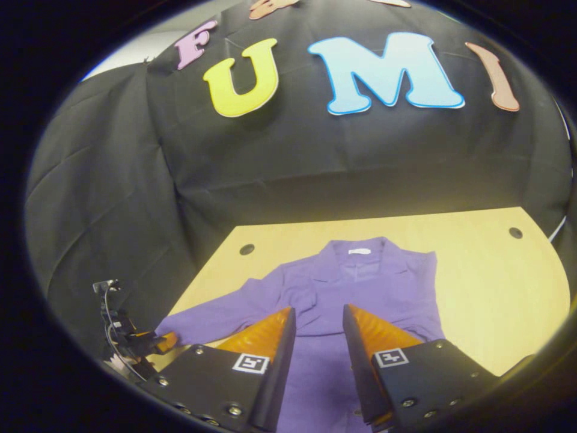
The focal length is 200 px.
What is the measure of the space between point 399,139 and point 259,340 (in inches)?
21.67

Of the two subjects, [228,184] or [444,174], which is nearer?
[444,174]

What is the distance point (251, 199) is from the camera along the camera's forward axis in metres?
0.732

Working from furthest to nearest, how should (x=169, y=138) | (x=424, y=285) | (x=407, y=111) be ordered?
(x=169, y=138) → (x=407, y=111) → (x=424, y=285)

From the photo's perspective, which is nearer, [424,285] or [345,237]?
[424,285]

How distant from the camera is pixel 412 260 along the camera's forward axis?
0.359 m

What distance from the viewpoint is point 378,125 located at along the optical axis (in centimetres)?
41.9

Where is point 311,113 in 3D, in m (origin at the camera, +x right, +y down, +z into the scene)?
(0.056, -0.334, 0.476)

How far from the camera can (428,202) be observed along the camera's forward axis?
0.476 metres

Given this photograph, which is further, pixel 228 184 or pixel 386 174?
pixel 228 184

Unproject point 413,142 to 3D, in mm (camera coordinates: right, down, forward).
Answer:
(327, -230, 402)

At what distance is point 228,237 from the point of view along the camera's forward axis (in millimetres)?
737

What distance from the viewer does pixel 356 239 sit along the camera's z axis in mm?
514

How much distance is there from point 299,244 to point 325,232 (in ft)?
0.305

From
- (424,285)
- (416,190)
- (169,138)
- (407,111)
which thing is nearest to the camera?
(424,285)

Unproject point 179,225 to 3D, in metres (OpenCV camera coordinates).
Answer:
(-0.588, 0.048, 0.918)

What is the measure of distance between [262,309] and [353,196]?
44.2cm

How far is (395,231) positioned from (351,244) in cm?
14.4

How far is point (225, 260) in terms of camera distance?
1.971ft

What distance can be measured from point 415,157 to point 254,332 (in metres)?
0.557

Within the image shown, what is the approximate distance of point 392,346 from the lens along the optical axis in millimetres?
70

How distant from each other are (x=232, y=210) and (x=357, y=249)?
55.7 cm

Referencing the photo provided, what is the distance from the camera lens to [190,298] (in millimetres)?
465
